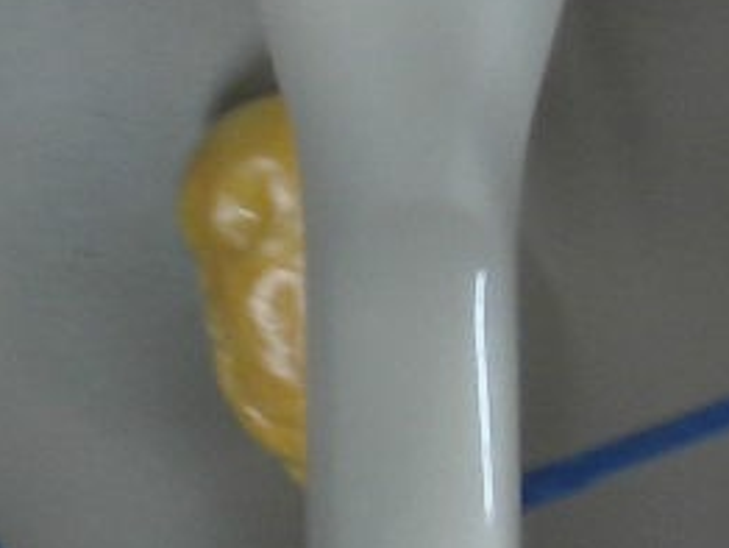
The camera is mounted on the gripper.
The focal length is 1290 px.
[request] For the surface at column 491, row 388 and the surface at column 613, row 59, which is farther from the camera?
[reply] The surface at column 613, row 59, by depth.
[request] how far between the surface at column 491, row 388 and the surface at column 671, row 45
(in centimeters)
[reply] roughly 17.0 centimetres
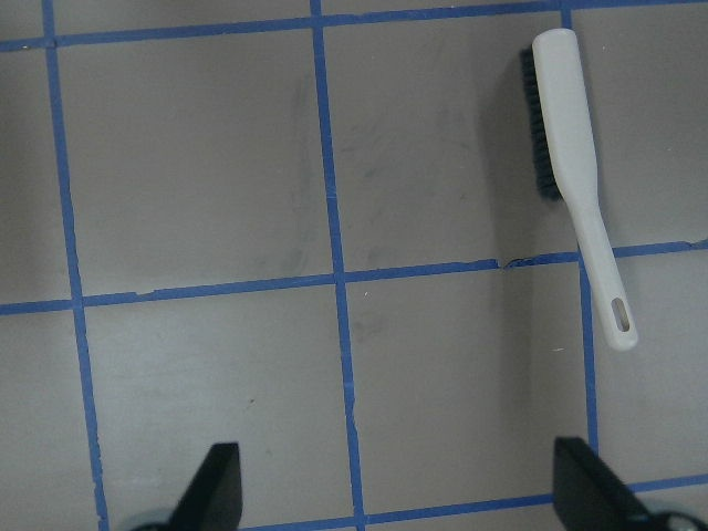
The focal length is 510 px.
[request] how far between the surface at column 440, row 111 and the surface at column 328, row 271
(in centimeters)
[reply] roughly 18.6 centimetres
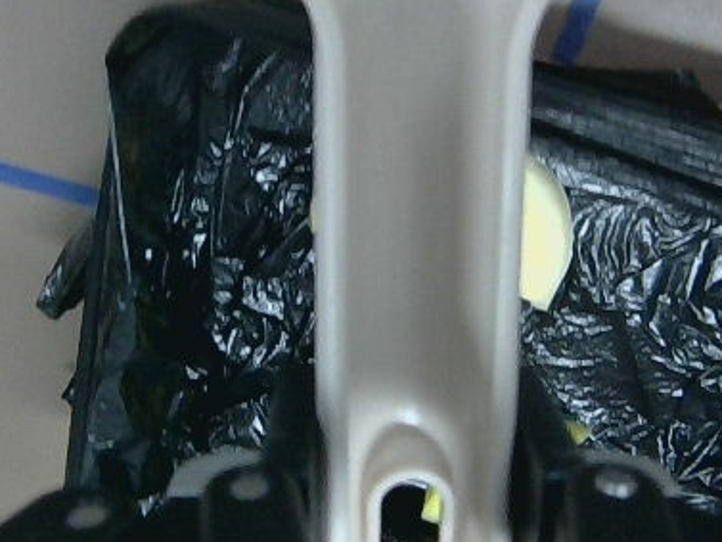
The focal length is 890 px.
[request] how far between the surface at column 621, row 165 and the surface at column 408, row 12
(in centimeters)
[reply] roughly 18.6 centimetres
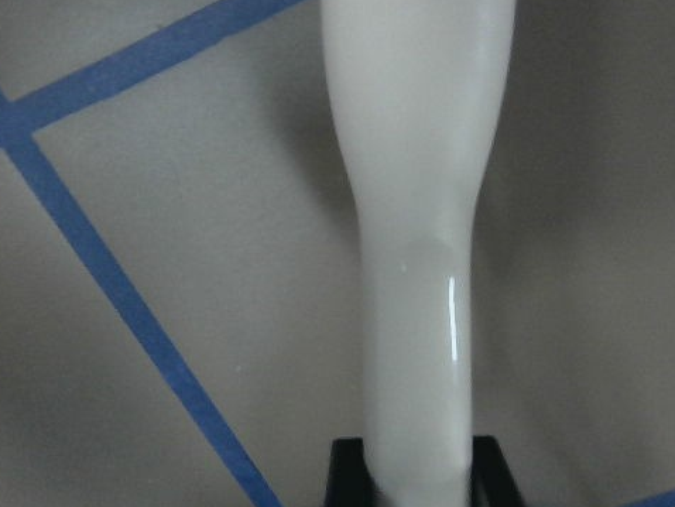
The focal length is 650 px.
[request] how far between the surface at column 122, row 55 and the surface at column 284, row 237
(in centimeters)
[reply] roughly 7.2 centimetres
